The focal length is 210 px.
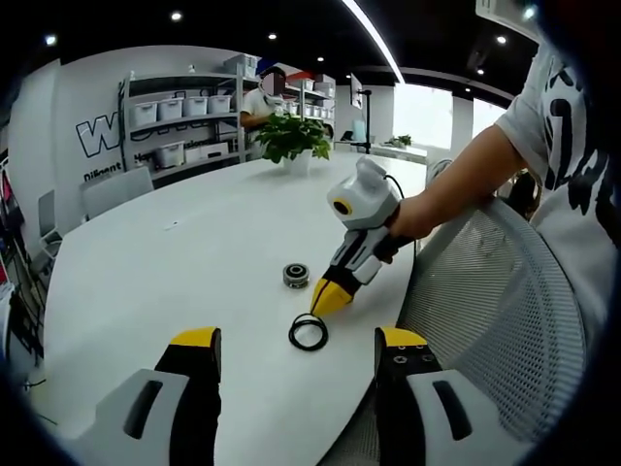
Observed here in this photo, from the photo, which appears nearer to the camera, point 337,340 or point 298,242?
point 337,340

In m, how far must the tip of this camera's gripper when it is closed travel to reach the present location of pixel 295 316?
0.16

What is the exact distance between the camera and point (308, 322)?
251 mm

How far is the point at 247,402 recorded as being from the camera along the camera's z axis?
15.5cm

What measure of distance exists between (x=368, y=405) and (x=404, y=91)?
609.8cm

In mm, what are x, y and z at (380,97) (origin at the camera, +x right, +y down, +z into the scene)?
(2050, -3785, 4435)

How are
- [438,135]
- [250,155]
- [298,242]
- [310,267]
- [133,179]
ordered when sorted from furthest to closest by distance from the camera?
[438,135], [250,155], [133,179], [298,242], [310,267]

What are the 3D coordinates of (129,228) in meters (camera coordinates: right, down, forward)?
(-0.582, -0.023, 0.492)

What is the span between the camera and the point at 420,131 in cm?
423.0

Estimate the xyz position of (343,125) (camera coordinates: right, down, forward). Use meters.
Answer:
(1.063, -3.081, 5.113)

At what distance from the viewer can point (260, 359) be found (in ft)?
0.67

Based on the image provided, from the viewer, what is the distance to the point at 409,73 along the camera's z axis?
3276mm

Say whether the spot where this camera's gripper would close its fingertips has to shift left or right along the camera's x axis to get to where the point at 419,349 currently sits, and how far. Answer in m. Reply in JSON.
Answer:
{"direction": "right", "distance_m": 0.051}

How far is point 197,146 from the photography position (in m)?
2.39

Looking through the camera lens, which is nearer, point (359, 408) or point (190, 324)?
point (359, 408)

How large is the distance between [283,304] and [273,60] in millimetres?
4318

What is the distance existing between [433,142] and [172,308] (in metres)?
5.80

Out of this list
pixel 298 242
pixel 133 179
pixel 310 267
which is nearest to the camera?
pixel 310 267

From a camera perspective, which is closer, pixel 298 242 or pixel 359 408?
pixel 359 408

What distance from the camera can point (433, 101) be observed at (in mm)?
3694

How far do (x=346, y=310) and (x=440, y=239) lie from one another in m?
0.24

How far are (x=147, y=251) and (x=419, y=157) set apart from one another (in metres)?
3.59

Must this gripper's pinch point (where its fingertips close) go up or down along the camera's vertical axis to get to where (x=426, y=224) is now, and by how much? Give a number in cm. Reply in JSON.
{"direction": "up", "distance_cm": 7.3}

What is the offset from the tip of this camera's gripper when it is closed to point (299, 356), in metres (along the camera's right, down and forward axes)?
(-0.011, 0.082, 0.094)

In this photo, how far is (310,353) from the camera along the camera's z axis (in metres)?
0.21

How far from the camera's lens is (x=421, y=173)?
3.893 feet

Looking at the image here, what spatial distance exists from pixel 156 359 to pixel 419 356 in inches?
11.26
